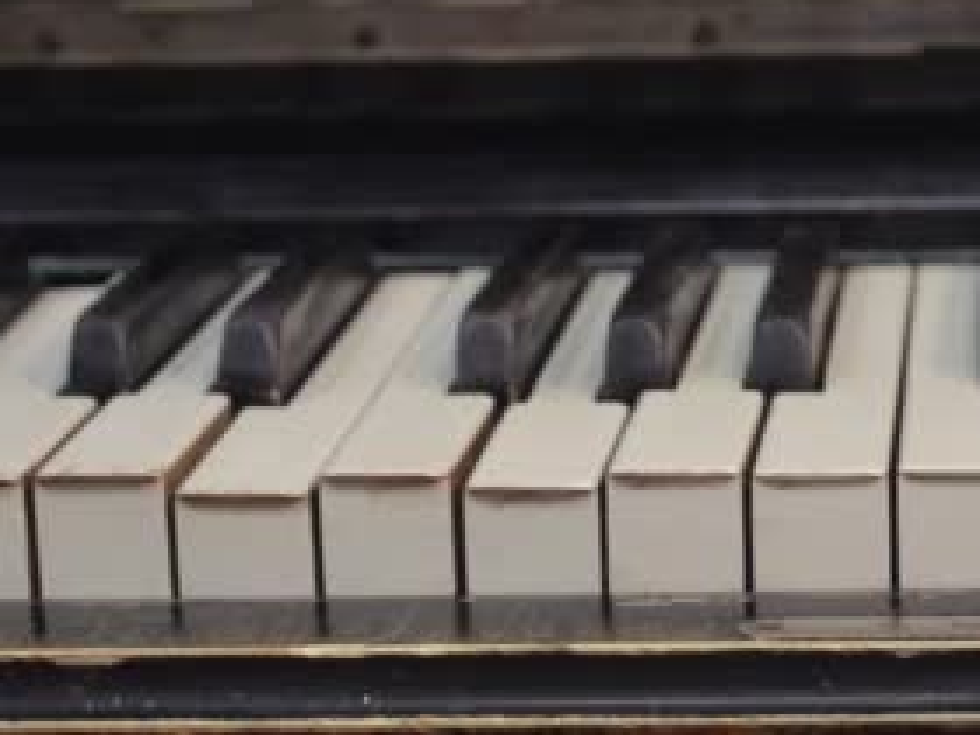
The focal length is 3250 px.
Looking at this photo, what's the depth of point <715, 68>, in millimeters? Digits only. 679
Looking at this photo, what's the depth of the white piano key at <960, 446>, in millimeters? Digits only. 562
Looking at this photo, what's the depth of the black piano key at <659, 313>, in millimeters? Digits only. 603
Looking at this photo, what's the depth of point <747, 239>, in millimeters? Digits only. 680
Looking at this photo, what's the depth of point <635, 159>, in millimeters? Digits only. 689
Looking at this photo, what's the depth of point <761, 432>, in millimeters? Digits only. 571
